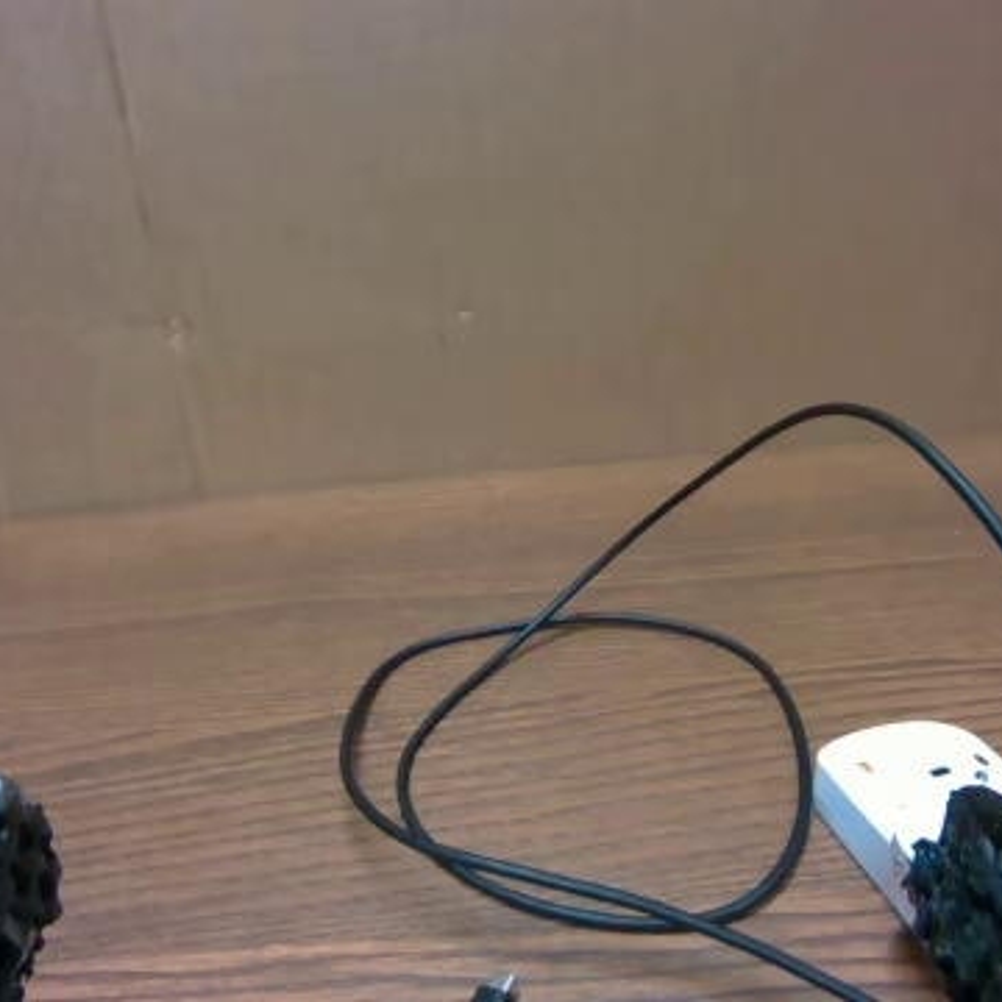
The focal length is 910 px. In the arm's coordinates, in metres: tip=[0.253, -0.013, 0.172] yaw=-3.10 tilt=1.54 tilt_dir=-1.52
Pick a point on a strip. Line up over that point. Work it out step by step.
Strip: pixel (905, 794)
Going straight down, the gripper lands: below the picture
Gap right in the picture ≈ 0.125 m
Gap up in the picture ≈ 0.161 m
Picture right, in the arm's axes = (cos(yaw), sin(yaw)) = (cos(-3.10), sin(-3.10)) = (-0.999, -0.042)
Picture up, in the arm's axes = (-sin(yaw), cos(yaw)) = (0.042, -0.999)
Move = gap right * picture right + gap up * picture up = 0.125 * (-0.999, -0.042) + 0.161 * (0.042, -0.999) = (-0.118, -0.166) m
Goal = tip + move = (0.253, -0.013) + (-0.118, -0.166) = (0.135, -0.179) m
Length of the move = sqrt((-0.118)^2 + (-0.166)^2) = 0.204 m
Already lined up (within 0.02 m)? 0.204 >= 0.02, so no
